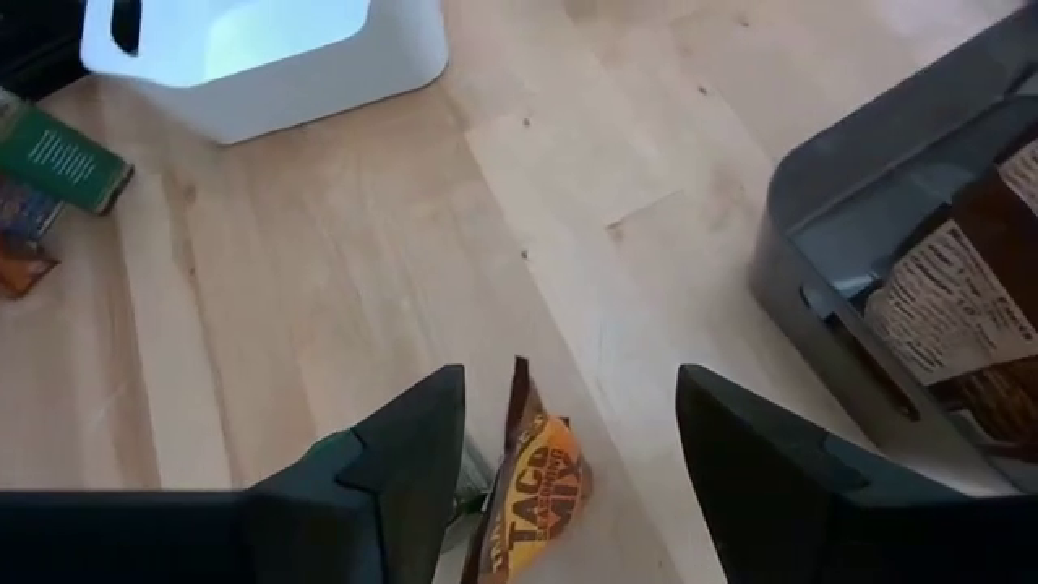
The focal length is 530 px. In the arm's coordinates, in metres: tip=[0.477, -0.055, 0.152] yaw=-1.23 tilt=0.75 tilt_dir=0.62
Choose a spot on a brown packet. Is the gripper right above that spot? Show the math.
Brown packet: at (949, 309)
Spot straight below the gripper: (622, 441)
Offset right in the picture ≈ 0.106 m
Offset up in the picture ≈ 0.030 m
Picture right, in the arm's axes = (cos(yaw), sin(yaw)) = (cos(-1.23), sin(-1.23)) = (0.334, -0.942)
Picture up, in the arm's axes = (-sin(yaw), cos(yaw)) = (0.942, 0.334)
Move = offset right × picture right + offset up × picture up = 0.106 × (0.334, -0.942) + 0.030 × (0.942, 0.334) = (0.064, -0.090) m
New position = tip + move = (0.477, -0.055) + (0.064, -0.090) = (0.541, -0.145) m
Length of the move = √(0.064² + (-0.090)²) = 0.110 m
Lined up (within 0.02 m)? 0.110 ≥ 0.02, so no
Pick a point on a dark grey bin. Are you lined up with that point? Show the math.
Dark grey bin: at (844, 226)
Spot straight below the gripper: (622, 441)
Offset right in the picture ≈ 0.109 m
Offset up in the picture ≈ 0.093 m
Picture right, in the arm's axes = (cos(yaw), sin(yaw)) = (cos(-1.23), sin(-1.23)) = (0.334, -0.942)
Picture up, in the arm's axes = (-sin(yaw), cos(yaw)) = (0.942, 0.334)
Move = offset right × picture right + offset up × picture up = 0.109 × (0.334, -0.942) + 0.093 × (0.942, 0.334) = (0.124, -0.072) m
New position = tip + move = (0.477, -0.055) + (0.124, -0.072) = (0.601, -0.127) m
Length of the move = √(0.124² + (-0.072)²) = 0.143 m
Lined up (within 0.02 m)? 0.143 ≥ 0.02, so no
